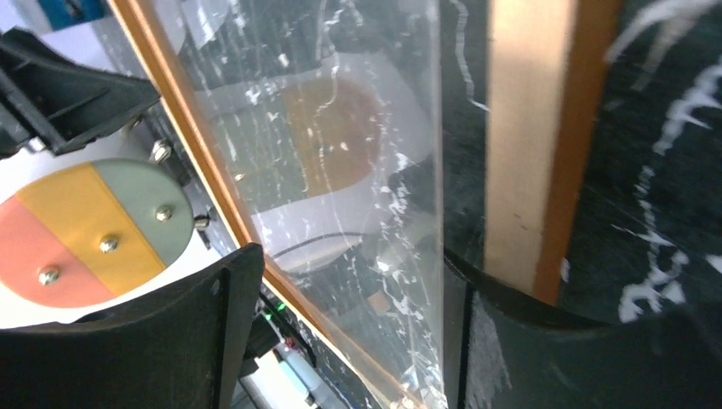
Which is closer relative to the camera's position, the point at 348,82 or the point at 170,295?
the point at 170,295

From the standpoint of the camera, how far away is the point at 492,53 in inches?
2.87

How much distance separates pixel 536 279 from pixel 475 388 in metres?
0.032

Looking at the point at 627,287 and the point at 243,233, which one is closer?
the point at 627,287

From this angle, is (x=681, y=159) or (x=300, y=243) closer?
(x=681, y=159)

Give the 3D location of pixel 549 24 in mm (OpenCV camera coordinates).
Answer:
(32, -31, 62)

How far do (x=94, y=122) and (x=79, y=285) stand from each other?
0.325 meters

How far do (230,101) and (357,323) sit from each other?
19.3 centimetres

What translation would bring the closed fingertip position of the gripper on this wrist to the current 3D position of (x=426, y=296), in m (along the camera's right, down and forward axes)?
(0.041, 0.027, 0.038)

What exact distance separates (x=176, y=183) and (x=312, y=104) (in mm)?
437

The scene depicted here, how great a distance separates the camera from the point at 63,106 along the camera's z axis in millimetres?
286

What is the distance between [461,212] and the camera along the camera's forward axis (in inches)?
5.24

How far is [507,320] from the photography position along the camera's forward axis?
0.073 m

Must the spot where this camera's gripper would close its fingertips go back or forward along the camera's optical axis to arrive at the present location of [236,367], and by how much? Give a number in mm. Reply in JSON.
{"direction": "back", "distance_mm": 28}

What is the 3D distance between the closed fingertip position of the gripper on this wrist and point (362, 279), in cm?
9.7

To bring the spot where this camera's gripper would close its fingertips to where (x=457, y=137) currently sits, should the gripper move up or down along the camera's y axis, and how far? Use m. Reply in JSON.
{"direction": "up", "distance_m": 0.040}

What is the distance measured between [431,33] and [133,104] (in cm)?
29.2

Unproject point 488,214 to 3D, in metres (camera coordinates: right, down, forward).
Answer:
(0.033, 0.002, 0.096)

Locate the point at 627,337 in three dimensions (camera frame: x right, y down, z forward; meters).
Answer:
(0.032, 0.016, 0.044)

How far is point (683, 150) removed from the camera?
0.073 metres

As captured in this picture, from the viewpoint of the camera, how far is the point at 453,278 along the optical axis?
4.38 inches

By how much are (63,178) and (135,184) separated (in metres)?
0.078

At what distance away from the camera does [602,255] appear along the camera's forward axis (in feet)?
0.326

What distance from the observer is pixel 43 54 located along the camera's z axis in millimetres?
295

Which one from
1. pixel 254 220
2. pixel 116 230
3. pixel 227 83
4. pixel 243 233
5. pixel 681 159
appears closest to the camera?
pixel 681 159

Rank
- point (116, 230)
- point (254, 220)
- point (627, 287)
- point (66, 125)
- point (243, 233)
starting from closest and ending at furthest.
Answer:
1. point (627, 287)
2. point (66, 125)
3. point (254, 220)
4. point (243, 233)
5. point (116, 230)

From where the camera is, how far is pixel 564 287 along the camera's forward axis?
0.115 meters
